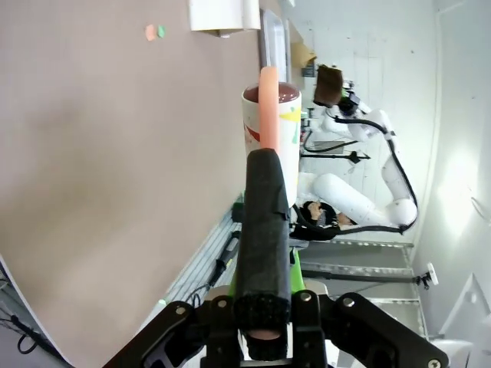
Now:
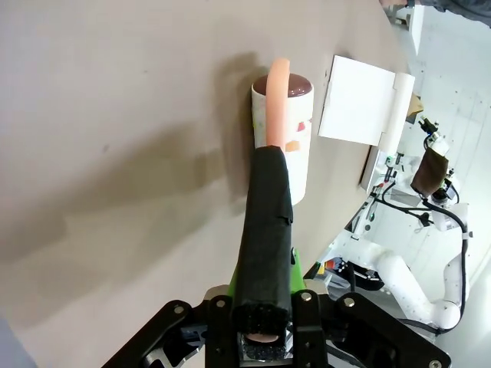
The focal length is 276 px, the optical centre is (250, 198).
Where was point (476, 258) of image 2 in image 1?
[419, 181]
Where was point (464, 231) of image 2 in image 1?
[385, 133]
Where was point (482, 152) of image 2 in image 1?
[390, 83]
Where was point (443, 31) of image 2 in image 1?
out of view
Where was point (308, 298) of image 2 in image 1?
on the gripper
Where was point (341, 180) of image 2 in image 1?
[237, 92]
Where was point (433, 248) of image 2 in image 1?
[375, 185]
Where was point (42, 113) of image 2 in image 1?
out of view
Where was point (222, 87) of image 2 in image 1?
out of view
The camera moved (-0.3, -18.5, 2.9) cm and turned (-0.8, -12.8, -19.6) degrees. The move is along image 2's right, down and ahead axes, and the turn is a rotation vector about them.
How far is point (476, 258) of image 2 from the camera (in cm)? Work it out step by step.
In image 1: (419, 181)
Lens distortion: too large to triangulate
Depth: about 310.3 cm
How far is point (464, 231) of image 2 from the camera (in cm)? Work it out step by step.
In image 1: (385, 133)
Lens distortion: too large to triangulate
Depth: about 88.7 cm
